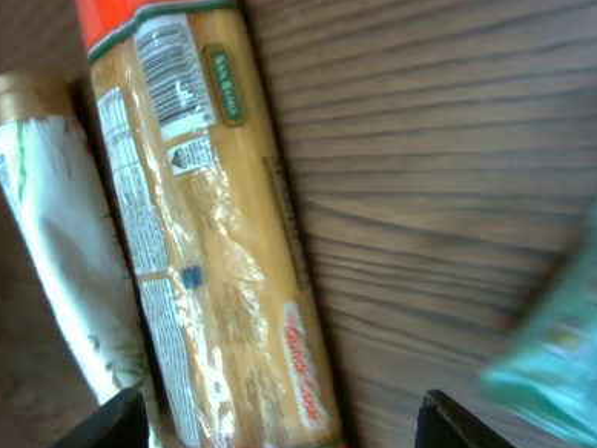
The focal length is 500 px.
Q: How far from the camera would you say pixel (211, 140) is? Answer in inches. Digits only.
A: 7.6
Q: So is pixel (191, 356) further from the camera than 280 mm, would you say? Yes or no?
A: No
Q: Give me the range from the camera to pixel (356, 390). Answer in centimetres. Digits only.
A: 21.2
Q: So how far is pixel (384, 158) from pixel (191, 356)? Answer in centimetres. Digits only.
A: 11.6
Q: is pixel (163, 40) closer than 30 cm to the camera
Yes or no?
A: Yes
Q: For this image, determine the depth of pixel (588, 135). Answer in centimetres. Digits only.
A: 15.5
